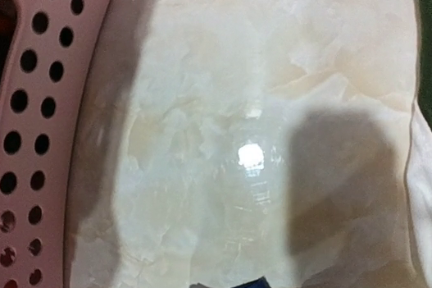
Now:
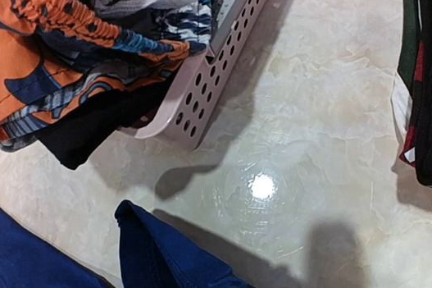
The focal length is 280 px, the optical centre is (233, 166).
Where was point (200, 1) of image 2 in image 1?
out of view
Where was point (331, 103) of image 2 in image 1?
[265, 215]
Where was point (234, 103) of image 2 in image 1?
[90, 230]
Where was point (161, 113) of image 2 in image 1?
out of view
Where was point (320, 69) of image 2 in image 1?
[231, 130]
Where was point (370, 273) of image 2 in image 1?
out of view
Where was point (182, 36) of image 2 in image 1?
out of view
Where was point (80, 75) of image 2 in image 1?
out of view
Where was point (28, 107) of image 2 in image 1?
out of view
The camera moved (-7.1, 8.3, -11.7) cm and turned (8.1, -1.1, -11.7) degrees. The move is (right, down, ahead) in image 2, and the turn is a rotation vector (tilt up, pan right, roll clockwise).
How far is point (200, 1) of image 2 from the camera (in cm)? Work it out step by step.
In image 1: out of view, so can't triangulate
Depth ~ 14.2 cm
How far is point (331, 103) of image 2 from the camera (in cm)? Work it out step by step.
In image 1: (265, 215)
Lens distortion: too large to triangulate
Depth ~ 21.2 cm
